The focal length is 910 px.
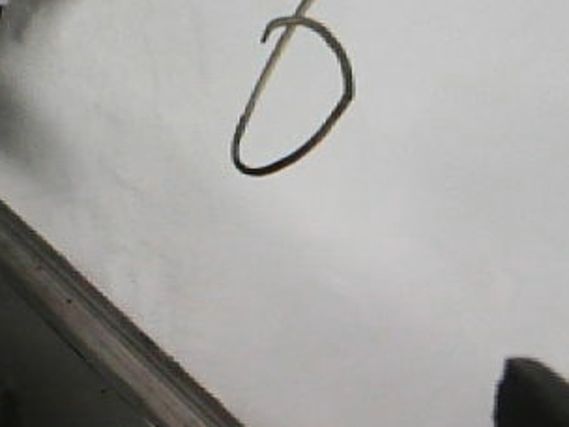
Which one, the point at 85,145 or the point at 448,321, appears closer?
the point at 448,321

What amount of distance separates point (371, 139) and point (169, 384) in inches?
4.30

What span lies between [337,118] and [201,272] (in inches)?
2.76

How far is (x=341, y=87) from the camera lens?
0.241 m

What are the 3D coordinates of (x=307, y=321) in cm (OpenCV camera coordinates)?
(0.6, 3.0, 25.6)

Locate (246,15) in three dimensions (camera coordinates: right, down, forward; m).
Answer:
(-0.011, -0.056, 0.258)

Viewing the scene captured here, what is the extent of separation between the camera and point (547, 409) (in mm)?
98

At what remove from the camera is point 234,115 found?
266mm

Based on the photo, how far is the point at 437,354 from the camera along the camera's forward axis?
23.1cm

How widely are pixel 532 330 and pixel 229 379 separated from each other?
0.329 ft

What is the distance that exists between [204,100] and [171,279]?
0.193 ft

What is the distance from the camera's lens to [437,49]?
22.2cm

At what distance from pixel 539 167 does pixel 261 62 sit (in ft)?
0.283

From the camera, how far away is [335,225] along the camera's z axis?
0.810 ft

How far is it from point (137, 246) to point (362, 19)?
0.111 meters

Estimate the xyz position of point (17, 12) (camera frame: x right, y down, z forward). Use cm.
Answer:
(-9.5, -7.2, 32.4)

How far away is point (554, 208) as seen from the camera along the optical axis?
20.8 cm

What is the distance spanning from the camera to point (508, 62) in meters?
0.211

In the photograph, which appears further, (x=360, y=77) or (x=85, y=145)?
(x=85, y=145)

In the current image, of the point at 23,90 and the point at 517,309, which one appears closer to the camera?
the point at 517,309

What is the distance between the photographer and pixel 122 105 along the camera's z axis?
0.968 feet
